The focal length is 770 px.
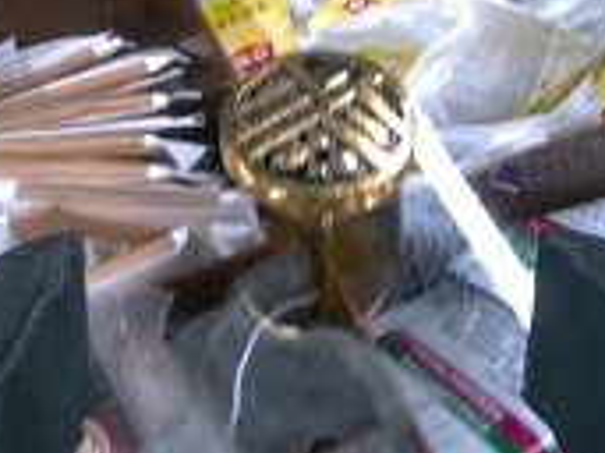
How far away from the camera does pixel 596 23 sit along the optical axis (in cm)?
19.9

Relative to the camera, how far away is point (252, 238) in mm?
153

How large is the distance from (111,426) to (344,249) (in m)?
0.058

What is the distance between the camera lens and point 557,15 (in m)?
0.200

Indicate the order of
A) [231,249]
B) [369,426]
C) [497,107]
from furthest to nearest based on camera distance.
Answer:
[497,107] → [231,249] → [369,426]

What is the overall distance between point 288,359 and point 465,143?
2.60 inches

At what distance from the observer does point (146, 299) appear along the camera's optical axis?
14.4cm

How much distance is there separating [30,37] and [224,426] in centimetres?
15.8

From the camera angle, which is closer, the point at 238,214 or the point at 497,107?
the point at 238,214

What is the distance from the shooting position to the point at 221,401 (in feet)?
0.434

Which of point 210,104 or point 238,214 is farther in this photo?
point 210,104

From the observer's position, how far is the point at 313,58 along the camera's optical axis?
0.454 feet

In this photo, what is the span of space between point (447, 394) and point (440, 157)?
50 mm

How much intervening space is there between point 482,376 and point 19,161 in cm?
11.1

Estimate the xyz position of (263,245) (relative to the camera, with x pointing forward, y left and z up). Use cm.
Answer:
(15.3, 0.8, -0.4)

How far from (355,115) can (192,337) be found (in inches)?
1.97

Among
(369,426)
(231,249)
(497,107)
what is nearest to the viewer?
(369,426)

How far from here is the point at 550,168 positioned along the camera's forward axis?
6.86 inches

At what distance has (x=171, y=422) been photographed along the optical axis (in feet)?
0.424

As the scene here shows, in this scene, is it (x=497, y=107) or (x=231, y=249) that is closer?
(x=231, y=249)

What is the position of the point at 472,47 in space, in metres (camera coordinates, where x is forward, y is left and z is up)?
(0.187, -0.040, 0.043)

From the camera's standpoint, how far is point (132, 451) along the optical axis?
0.125 meters

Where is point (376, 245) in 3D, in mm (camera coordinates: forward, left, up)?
(160, -15, -4)
